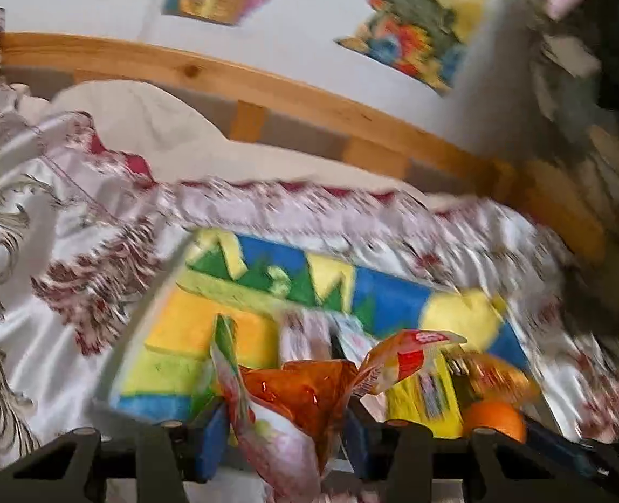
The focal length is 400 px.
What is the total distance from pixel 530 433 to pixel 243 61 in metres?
0.642

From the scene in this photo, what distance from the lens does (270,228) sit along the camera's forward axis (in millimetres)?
512

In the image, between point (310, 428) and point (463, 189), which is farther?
point (463, 189)

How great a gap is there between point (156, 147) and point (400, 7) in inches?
19.21

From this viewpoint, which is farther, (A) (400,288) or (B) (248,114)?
(B) (248,114)

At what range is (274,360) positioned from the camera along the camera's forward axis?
314mm

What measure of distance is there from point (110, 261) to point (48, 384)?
14.1 centimetres

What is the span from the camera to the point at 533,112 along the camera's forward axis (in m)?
0.750

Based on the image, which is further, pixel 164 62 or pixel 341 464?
pixel 164 62

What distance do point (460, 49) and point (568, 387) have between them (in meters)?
0.616

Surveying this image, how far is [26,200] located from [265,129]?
0.384 metres

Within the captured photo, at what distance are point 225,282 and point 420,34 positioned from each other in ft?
1.911

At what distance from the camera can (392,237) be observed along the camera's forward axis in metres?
0.566

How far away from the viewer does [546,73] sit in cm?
60.1

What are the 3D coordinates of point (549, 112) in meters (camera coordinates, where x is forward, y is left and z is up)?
(0.627, -0.452, 0.278)

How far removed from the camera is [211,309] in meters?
0.348

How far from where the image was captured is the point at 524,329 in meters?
0.467

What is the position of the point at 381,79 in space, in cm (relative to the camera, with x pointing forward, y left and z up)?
(67.3, -13.2, 31.5)

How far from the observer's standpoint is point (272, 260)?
1.379ft

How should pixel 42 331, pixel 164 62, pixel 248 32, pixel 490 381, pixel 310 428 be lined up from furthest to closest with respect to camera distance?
pixel 248 32
pixel 164 62
pixel 490 381
pixel 42 331
pixel 310 428

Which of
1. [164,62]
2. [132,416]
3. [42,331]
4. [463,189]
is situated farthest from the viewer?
[463,189]

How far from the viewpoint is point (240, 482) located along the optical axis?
0.667ft

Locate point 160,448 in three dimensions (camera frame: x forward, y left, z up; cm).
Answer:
(7.8, 3.4, -4.4)
